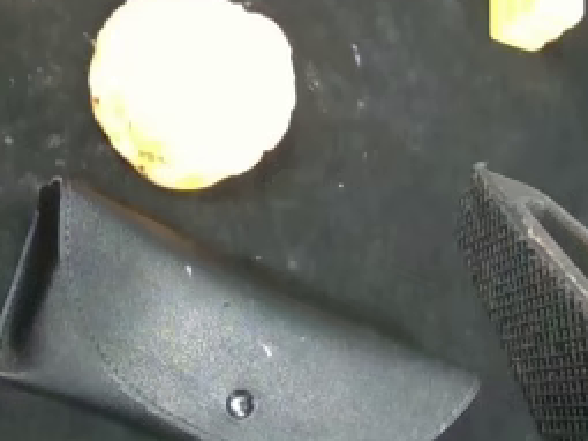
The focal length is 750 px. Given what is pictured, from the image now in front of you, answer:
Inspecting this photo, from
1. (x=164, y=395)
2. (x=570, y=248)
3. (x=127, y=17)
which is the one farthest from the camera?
(x=127, y=17)

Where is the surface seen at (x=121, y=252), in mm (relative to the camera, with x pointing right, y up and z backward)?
(-57, -11, -240)

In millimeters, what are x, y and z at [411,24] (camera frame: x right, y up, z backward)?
(53, 94, -379)

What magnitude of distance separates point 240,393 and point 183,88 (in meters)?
0.106

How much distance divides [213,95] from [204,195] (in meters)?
0.054

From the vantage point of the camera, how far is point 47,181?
0.895ft

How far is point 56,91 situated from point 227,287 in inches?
4.18

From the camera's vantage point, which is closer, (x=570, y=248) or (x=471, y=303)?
(x=570, y=248)

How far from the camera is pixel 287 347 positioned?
0.851 ft

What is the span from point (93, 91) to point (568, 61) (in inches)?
10.15

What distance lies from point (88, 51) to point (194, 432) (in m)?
0.156

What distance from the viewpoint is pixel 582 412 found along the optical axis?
0.099 meters

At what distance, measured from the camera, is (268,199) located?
315 mm

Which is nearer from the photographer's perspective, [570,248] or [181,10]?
[570,248]

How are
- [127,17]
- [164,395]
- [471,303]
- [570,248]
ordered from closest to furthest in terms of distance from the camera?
1. [570,248]
2. [164,395]
3. [127,17]
4. [471,303]

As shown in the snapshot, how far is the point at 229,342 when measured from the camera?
0.823 feet

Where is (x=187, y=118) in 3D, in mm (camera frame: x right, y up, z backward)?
(-38, 36, -263)

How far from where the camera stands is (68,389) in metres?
0.247

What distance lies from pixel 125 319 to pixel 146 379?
2.1cm

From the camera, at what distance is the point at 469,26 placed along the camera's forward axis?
396 mm

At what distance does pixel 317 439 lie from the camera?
0.864 feet

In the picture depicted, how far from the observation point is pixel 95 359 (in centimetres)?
24.0
